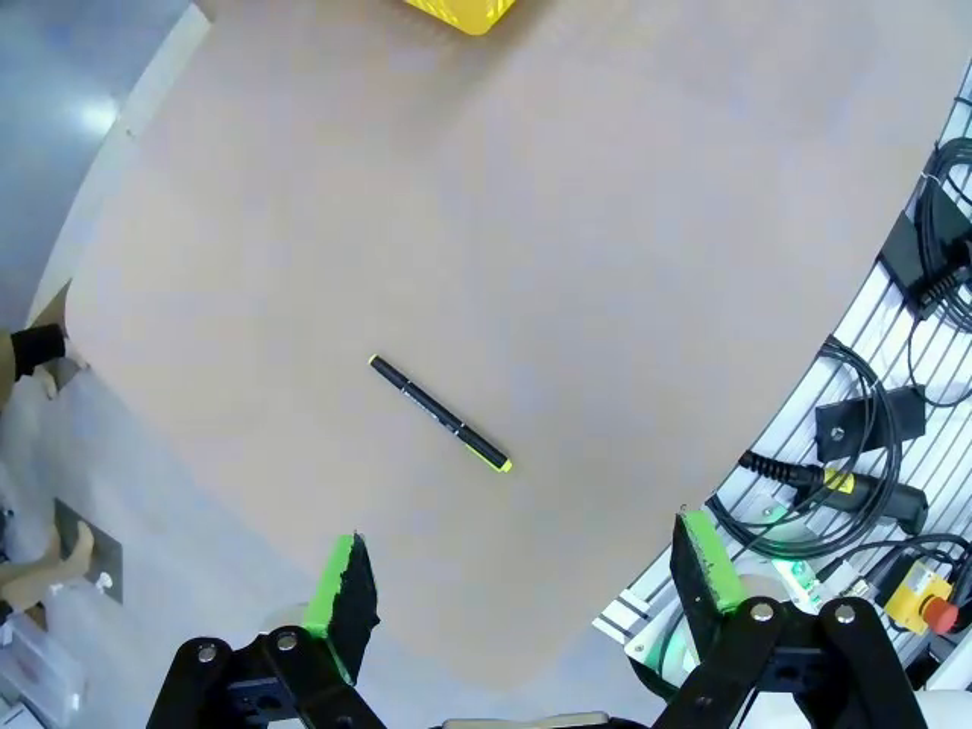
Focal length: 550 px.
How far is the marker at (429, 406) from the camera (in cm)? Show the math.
Actual size ≈ 13.3 cm
Edge pixels: (371, 360), (509, 469)
Size in the image = sqrt((509 - 371)^2 + (469 - 360)^2) = 176 px
Depth = focal length * actual size / size in the image = 550 * 13.3 / 176 = 41.6 cm
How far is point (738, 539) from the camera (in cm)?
51.6
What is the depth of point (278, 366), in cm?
43.0
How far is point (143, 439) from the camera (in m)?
1.437
